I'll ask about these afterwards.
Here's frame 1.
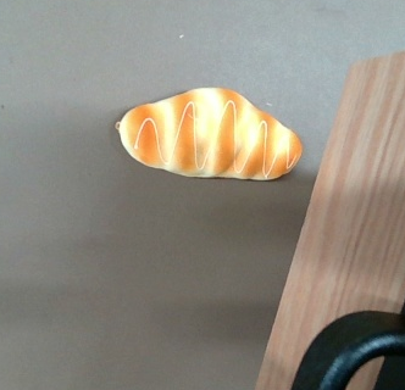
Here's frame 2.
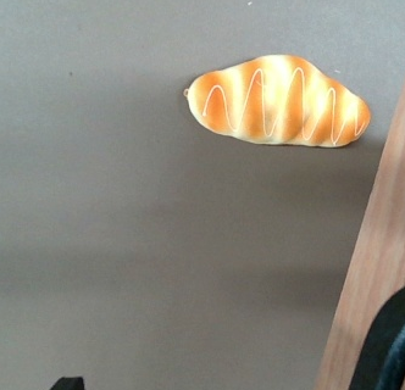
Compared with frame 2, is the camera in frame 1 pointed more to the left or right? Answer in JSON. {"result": "right"}
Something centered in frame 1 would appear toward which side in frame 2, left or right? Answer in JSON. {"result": "right"}
